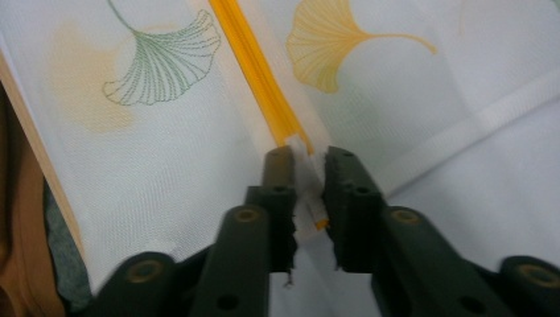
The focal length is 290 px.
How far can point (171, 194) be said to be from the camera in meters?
0.121

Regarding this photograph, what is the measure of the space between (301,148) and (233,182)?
0.106 ft

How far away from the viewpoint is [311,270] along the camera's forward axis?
4.42 inches

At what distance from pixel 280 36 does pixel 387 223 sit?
0.105 m

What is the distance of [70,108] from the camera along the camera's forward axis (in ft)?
0.425

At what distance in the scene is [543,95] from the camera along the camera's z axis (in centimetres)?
13.4

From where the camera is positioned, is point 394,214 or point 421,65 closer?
point 394,214

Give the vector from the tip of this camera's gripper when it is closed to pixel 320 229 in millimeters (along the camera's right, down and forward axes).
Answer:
(7, 22, 2)

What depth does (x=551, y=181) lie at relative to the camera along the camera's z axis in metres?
0.133

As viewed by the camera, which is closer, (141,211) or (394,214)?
(394,214)

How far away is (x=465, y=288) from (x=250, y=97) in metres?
0.098

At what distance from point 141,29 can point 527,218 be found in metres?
0.204

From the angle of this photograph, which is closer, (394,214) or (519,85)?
(394,214)

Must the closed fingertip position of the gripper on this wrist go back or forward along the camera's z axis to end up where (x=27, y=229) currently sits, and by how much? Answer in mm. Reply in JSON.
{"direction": "forward", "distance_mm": 85}

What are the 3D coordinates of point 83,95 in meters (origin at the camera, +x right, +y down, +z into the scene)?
(-0.089, -0.029, 0.130)

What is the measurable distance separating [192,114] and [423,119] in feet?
0.344

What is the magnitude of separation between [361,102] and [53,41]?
14.9 cm

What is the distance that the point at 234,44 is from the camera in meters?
0.138

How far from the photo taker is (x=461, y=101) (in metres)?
0.136

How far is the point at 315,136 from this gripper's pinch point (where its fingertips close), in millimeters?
17

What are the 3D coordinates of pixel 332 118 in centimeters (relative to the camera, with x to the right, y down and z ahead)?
(2.2, -1.6, 11.8)

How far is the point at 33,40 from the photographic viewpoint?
0.132m

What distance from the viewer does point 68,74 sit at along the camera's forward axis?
13.4 centimetres

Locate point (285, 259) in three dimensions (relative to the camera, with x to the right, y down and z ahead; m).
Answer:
(0.002, 0.027, 0.077)

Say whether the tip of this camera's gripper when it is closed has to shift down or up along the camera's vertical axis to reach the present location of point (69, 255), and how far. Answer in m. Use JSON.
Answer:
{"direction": "down", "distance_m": 0.061}
